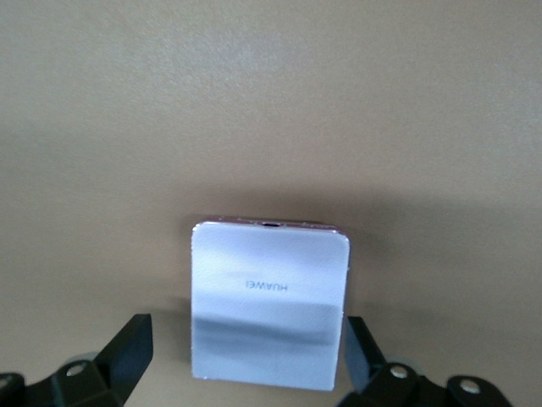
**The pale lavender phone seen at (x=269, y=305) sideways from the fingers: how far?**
0.4 inches right.

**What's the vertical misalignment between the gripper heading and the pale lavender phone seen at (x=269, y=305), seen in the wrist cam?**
0.6 inches up.

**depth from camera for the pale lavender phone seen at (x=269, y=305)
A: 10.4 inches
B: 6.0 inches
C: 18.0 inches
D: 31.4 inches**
B: 6.0 inches

